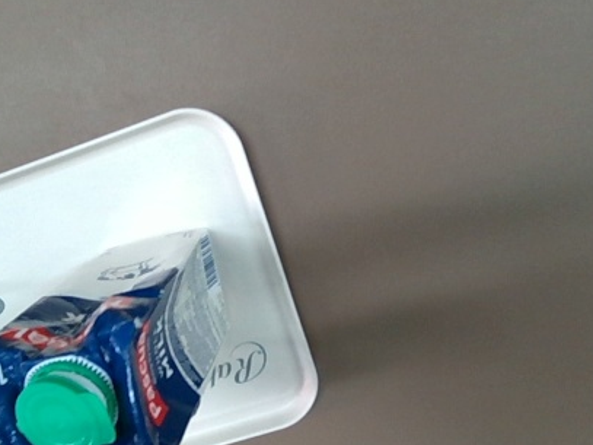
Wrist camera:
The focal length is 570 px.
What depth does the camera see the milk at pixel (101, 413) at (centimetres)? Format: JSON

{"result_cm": 16.6}

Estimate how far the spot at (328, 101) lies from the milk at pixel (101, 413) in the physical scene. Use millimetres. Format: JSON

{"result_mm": 247}

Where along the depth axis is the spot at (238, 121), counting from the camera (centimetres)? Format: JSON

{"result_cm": 35.7}

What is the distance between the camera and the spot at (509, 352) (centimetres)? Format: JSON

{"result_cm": 38.9}

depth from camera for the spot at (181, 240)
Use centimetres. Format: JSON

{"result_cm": 33.4}

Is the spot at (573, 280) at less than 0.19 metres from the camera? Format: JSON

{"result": false}

